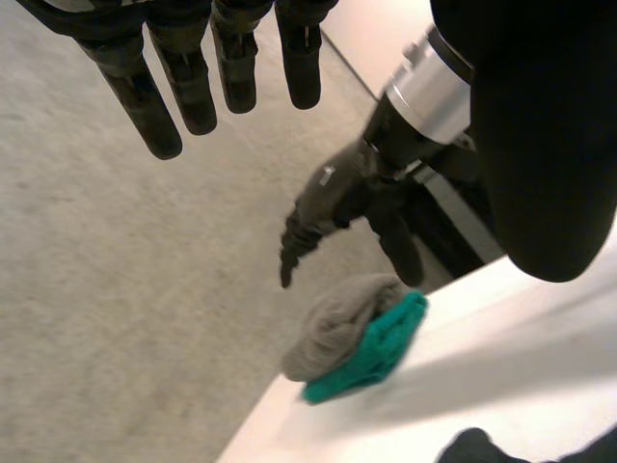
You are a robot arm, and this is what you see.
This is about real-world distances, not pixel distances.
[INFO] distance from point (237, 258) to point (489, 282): 65.2 centimeters.
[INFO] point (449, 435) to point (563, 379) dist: 11.2 centimeters.
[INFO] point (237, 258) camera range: 101.7 centimeters.
